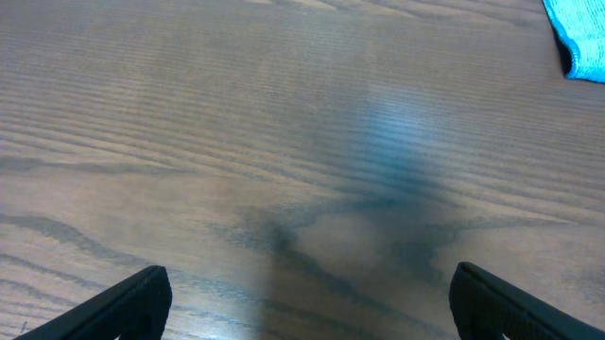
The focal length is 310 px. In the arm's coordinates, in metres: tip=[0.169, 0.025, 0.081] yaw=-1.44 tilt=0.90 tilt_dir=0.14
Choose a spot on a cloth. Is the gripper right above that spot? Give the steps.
Cloth: pixel (577, 15)
Going straight down, the gripper lands at: (303, 297)
Offset right in the image ≈ 0.236 m
Offset up in the image ≈ 0.229 m
Image right, in the arm's axes = (cos(yaw), sin(yaw)) = (cos(-1.44), sin(-1.44)) = (0.130, -0.991)
Image up, in the arm's axes = (-sin(yaw), cos(yaw)) = (0.991, 0.130)
Move = offset right * image right + offset up * image up = 0.236 * (0.130, -0.991) + 0.229 * (0.991, 0.130) = (0.258, -0.204) m
Target = tip + move = (0.169, 0.025) + (0.258, -0.204) = (0.427, -0.179) m
Distance to move = sqrt(0.258^2 + (-0.204)^2) = 0.329 m
Lined up (within 0.02 m)? 0.329 >= 0.02, so no
